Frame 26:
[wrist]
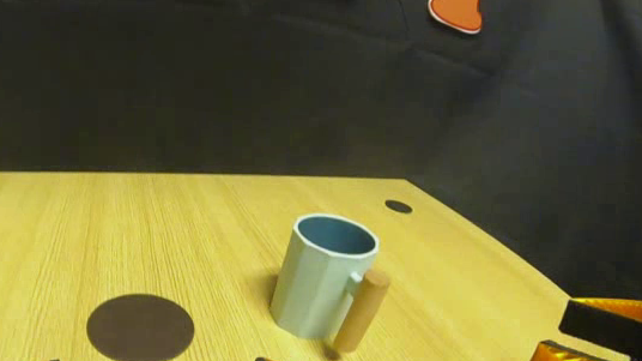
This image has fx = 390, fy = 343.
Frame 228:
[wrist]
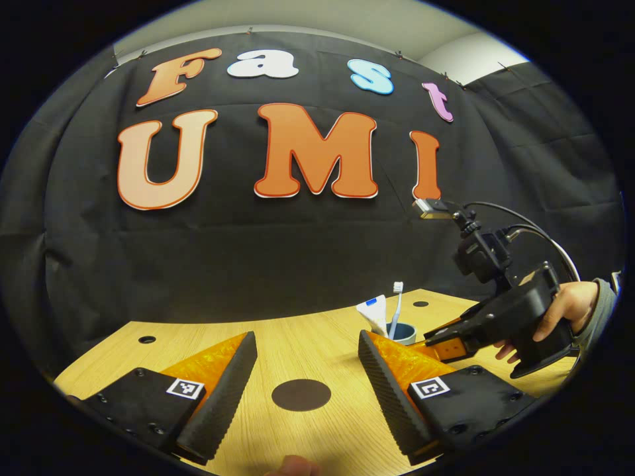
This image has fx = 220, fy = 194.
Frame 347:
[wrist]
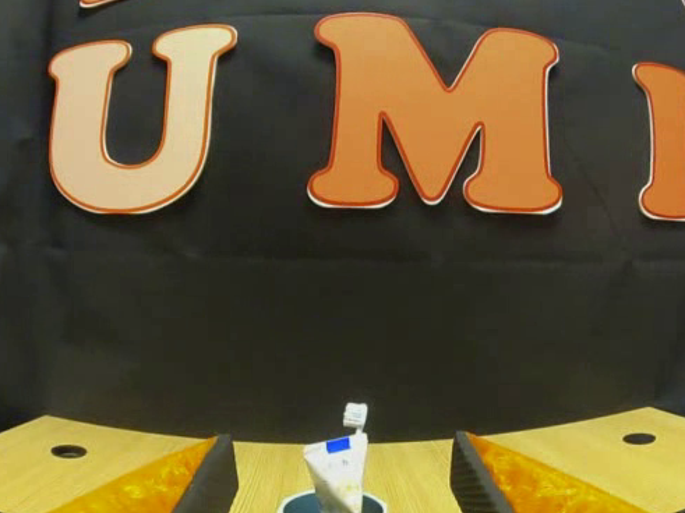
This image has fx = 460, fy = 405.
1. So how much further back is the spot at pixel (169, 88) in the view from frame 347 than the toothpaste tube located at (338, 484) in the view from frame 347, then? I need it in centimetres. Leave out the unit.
32.2
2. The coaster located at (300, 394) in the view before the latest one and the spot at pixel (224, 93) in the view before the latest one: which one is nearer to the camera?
coaster located at (300, 394) in the view before the latest one
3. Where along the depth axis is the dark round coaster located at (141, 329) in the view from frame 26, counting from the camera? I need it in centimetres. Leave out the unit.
27.6
